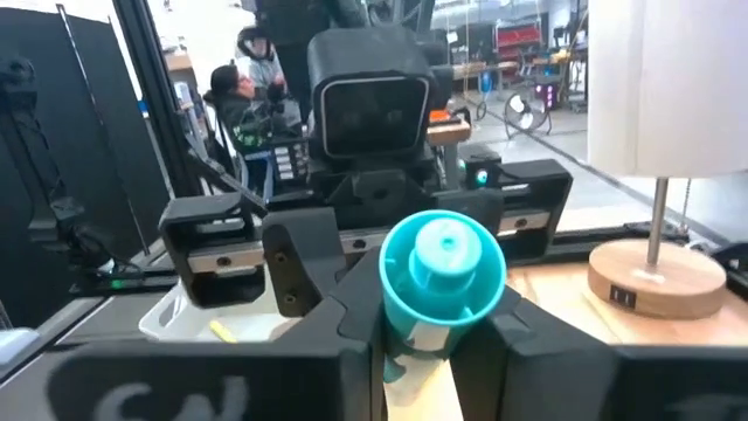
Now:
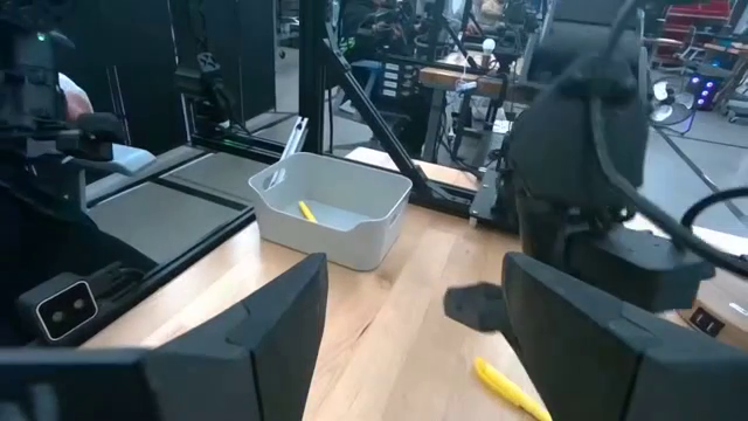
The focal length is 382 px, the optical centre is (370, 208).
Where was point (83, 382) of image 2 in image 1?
on the gripper
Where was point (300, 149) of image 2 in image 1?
hidden
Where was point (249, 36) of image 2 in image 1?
[129, 161]
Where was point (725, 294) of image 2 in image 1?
[626, 265]
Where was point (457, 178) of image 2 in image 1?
hidden
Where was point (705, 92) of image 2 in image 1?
[549, 96]
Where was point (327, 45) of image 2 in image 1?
[194, 155]
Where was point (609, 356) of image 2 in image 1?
on the gripper
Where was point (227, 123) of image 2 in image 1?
[110, 264]
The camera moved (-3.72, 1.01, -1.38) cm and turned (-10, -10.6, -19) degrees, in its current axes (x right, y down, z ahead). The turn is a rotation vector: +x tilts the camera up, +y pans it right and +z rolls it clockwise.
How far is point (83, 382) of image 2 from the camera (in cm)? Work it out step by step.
In image 1: it moves with the camera, so can't triangulate
Depth by eye: about 3.6 cm
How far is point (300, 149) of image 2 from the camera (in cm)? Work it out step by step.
In image 1: hidden, so can't triangulate
Depth by eye: about 68.7 cm
